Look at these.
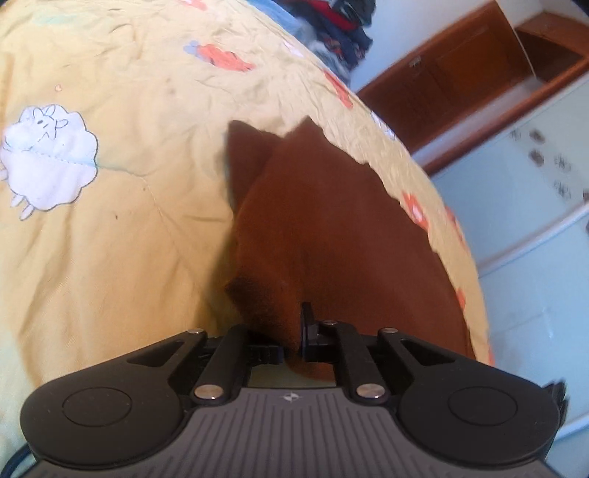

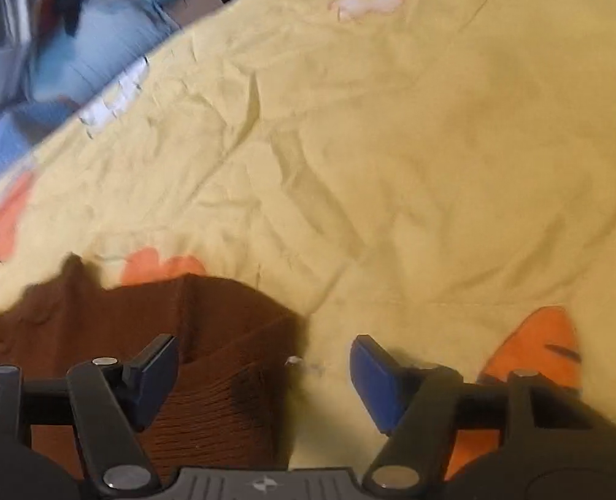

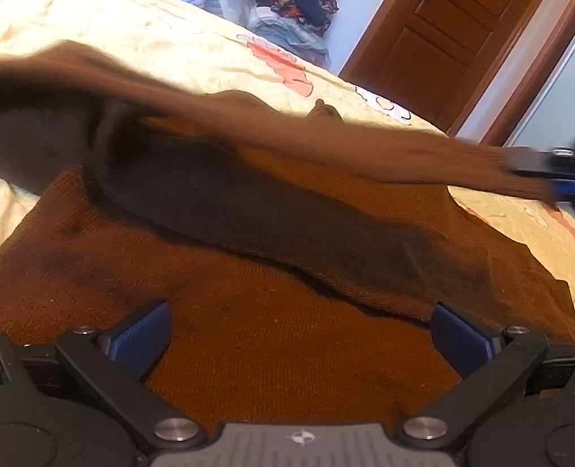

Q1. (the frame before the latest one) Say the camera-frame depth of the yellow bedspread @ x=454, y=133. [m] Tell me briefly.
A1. The camera is 0.202 metres from the yellow bedspread @ x=454, y=133.

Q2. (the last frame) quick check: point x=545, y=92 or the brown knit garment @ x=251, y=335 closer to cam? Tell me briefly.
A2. The brown knit garment @ x=251, y=335, I think.

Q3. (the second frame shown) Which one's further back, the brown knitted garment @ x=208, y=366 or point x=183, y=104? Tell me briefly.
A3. Point x=183, y=104 sits farther back.

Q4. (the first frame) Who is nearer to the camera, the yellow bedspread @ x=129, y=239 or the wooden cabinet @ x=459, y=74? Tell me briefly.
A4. The yellow bedspread.

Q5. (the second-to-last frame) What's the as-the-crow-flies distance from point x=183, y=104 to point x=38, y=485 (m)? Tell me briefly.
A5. Just about 0.343 metres.

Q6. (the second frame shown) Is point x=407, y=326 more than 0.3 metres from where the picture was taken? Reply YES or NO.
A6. NO

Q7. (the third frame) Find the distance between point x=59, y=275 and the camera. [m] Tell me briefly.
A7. The depth is 0.133 metres.

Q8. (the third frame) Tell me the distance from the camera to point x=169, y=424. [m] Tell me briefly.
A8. Point x=169, y=424 sits about 0.063 metres away.

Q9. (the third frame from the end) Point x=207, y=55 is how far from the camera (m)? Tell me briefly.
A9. Looks like 0.231 metres.

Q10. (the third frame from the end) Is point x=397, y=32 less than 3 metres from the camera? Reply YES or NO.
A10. YES

